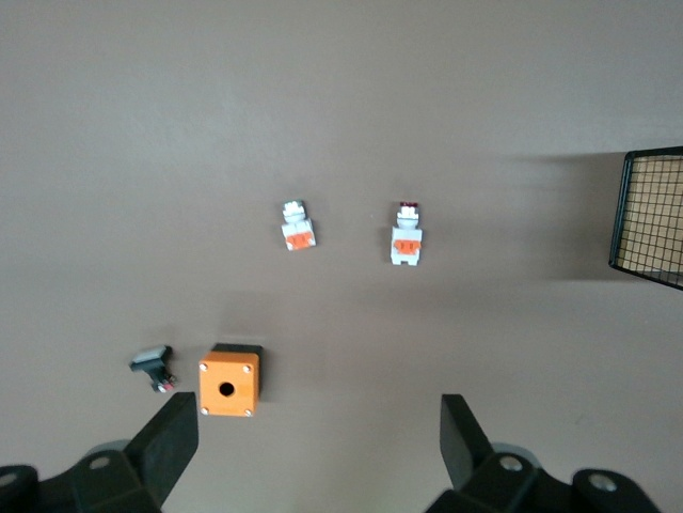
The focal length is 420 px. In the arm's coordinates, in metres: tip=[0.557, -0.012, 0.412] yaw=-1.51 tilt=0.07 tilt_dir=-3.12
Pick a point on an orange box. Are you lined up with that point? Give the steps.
Orange box: at (231, 369)
Spot straight below the gripper: (338, 257)
Error right in the picture ≈ -0.145 m
Error up in the picture ≈ -0.139 m
Picture right, in the arm's axes = (cos(yaw), sin(yaw)) = (cos(-1.51), sin(-1.51)) = (0.061, -0.998)
Picture up, in the arm's axes = (-sin(yaw), cos(yaw)) = (0.998, 0.061)
Move = error right × picture right + error up × picture up = -0.145 × (0.061, -0.998) + (-0.139) × (0.998, 0.061) = (-0.148, 0.136) m
New position = tip + move = (0.557, -0.012) + (-0.148, 0.136) = (0.409, 0.124) m
Distance to move = √((-0.148)² + 0.136²) = 0.201 m
Lined up (within 0.02 m)? 0.201 ≥ 0.02, so no
